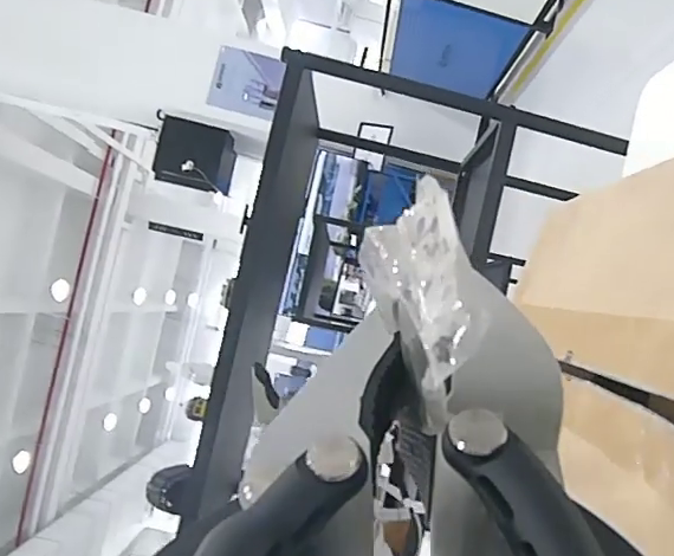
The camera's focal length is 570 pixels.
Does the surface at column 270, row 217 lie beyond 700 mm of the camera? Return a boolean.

True

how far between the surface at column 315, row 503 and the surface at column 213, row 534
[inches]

0.5

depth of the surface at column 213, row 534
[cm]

7.8

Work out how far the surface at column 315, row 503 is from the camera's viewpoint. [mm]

79

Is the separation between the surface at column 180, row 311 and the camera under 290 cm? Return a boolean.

False

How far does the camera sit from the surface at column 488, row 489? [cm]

8.0

